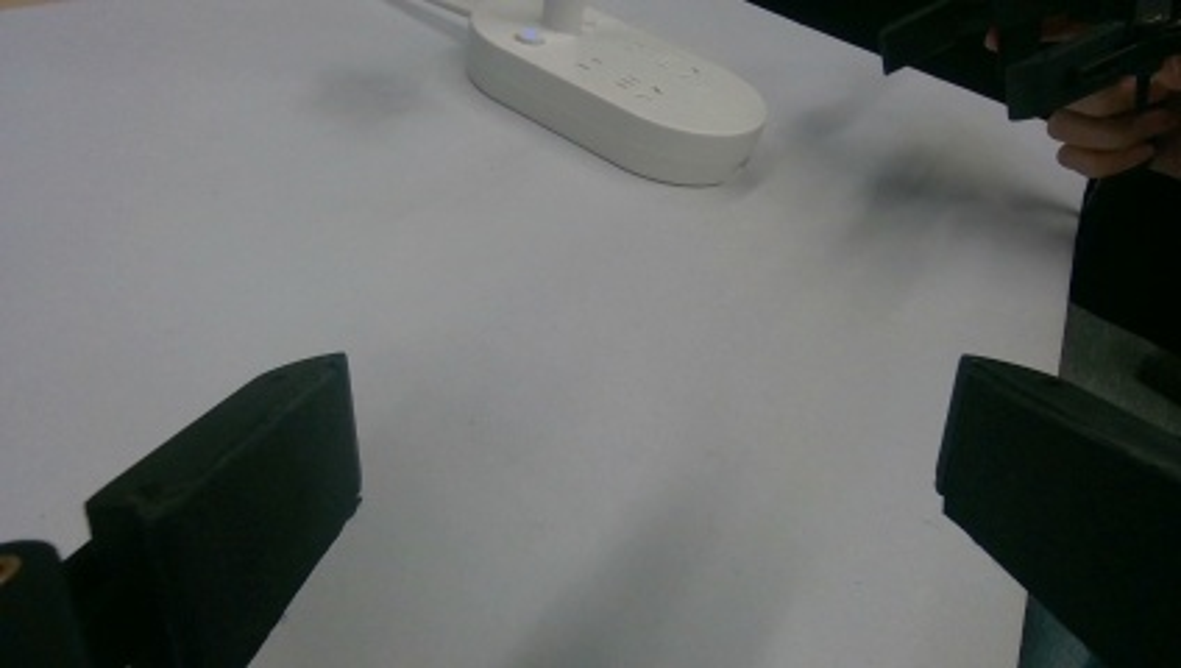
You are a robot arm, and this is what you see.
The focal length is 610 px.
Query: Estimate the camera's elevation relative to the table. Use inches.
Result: The camera is at 6.3 in.
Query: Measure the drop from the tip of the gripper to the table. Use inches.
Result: The tips are 3.0 in up.
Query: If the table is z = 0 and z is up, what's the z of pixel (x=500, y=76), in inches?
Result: Its height is 0.6 in.
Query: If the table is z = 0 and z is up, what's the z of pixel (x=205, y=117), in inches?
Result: Its height is 0.0 in.
